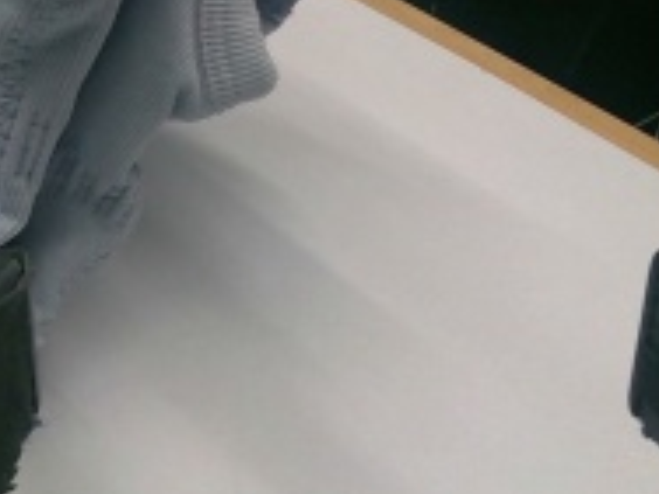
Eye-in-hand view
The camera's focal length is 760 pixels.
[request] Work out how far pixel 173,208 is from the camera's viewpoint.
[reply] 0.256m.
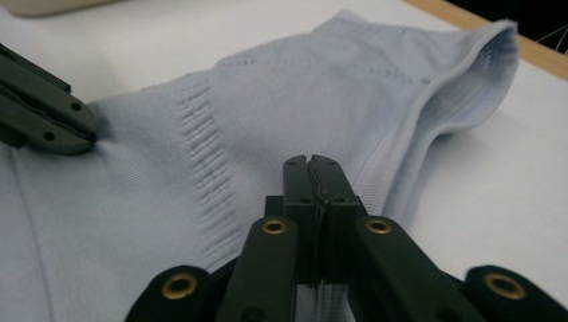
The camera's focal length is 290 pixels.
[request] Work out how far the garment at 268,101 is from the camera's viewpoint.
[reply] 0.153m.
